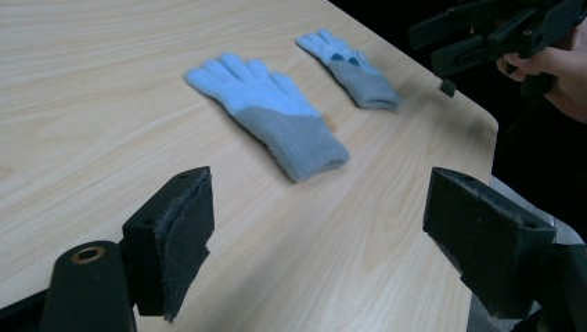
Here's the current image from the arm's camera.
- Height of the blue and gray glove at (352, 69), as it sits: 15 mm.
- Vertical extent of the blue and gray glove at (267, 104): 17 mm.
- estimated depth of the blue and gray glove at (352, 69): 312 mm.
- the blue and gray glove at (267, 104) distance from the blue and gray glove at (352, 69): 129 mm.
